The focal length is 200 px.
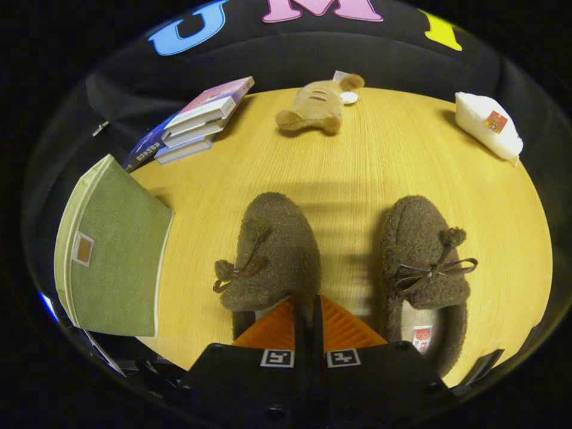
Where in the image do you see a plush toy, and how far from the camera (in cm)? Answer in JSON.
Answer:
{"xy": [314, 107], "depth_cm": 29.1}

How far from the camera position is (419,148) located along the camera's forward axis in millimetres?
257

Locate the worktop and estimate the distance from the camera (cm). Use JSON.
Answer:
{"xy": [377, 161], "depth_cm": 26.3}

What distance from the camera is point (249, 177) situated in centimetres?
31.2

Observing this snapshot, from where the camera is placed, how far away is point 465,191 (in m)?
0.20

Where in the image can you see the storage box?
(115, 262)

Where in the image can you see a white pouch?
(487, 125)

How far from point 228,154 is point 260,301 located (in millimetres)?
333

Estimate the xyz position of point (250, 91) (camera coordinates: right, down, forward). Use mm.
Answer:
(-140, -487, 543)

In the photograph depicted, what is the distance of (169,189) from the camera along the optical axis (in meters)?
0.36

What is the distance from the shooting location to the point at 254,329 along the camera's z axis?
0.296 feet

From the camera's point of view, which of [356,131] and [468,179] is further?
[356,131]

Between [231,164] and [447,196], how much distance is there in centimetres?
36.1

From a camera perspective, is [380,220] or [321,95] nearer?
[380,220]

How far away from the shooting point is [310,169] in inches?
11.29

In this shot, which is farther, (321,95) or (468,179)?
(321,95)

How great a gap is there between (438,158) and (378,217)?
0.588 feet

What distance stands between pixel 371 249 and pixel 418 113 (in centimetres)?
38.4

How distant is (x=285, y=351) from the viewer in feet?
0.21

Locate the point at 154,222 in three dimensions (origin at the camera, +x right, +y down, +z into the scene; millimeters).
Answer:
(-217, 12, 268)

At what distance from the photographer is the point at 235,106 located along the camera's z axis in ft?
1.19
